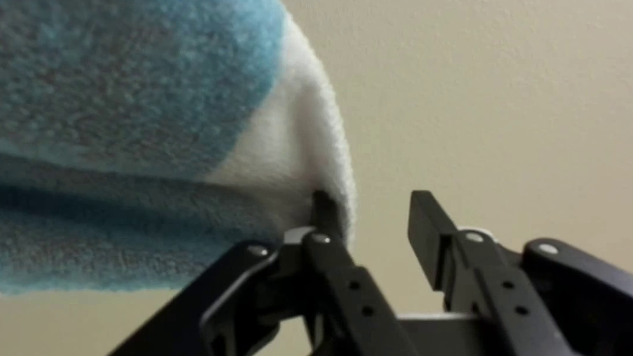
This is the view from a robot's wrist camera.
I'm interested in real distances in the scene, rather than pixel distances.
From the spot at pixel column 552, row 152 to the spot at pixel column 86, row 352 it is 30.5 in.
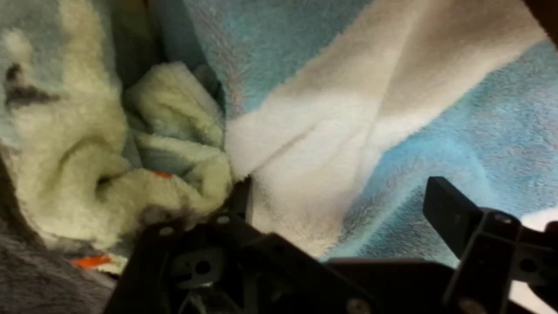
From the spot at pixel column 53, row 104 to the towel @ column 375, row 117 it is 5.4 in.
